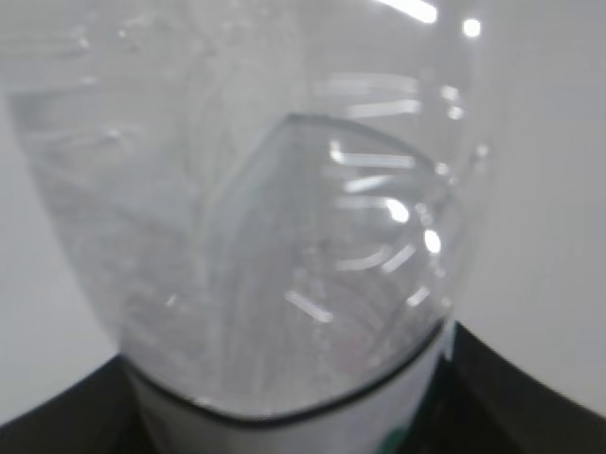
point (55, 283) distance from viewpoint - 37.0 centimeters.
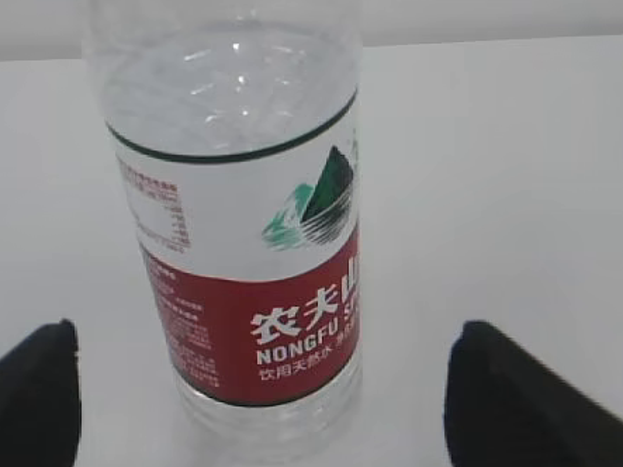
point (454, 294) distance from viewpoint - 27.8 centimeters.
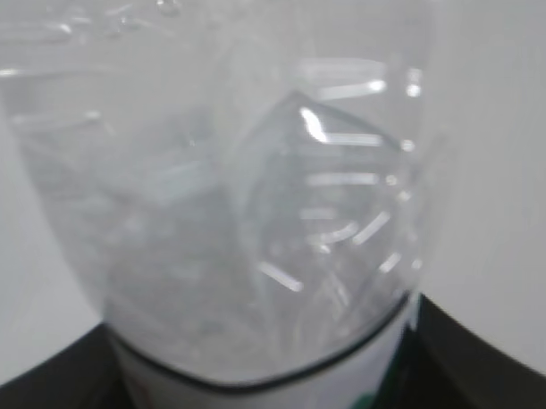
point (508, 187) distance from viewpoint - 34.3 centimeters.
